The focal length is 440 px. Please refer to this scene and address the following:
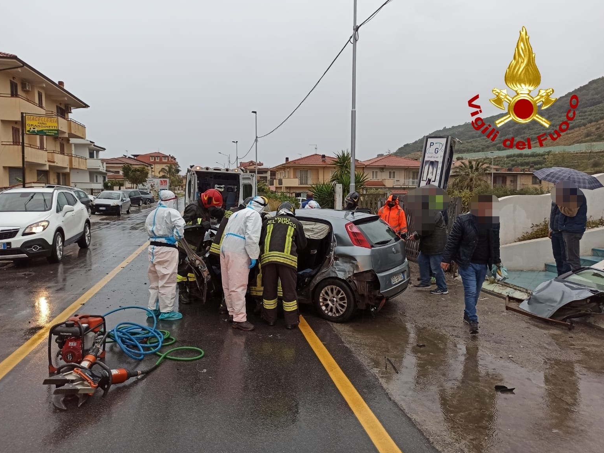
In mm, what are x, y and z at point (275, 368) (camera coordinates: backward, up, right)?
(-4423, -1431, -267)

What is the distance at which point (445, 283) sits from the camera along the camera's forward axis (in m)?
7.74

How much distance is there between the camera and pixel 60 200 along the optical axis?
11102mm

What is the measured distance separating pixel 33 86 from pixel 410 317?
126 ft

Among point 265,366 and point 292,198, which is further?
point 292,198

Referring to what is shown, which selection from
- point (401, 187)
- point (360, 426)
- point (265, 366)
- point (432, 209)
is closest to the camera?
point (360, 426)

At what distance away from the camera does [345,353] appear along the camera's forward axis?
4887 mm

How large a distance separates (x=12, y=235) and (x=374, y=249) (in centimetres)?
767

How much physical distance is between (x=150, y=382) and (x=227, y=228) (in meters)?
2.24

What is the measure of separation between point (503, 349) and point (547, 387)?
100 centimetres

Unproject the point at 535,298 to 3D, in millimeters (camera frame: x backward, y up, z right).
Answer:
(-6503, -1067, 3465)

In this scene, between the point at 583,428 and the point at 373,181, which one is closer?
the point at 583,428

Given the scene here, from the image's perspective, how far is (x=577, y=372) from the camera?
4.54 m

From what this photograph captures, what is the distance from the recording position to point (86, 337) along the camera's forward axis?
4082 mm

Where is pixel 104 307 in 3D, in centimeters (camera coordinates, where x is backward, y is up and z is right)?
(-648, -119, -290)

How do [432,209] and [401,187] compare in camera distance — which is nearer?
[432,209]

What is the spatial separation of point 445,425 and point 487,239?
286cm

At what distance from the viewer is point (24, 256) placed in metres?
9.20

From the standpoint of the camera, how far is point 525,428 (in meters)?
3.41

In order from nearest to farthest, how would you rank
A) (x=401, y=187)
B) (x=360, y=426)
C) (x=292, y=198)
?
(x=360, y=426), (x=292, y=198), (x=401, y=187)

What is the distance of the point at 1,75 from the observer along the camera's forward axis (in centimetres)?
2990

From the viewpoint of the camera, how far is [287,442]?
10.3 ft

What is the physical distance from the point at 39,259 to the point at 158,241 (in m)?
6.65
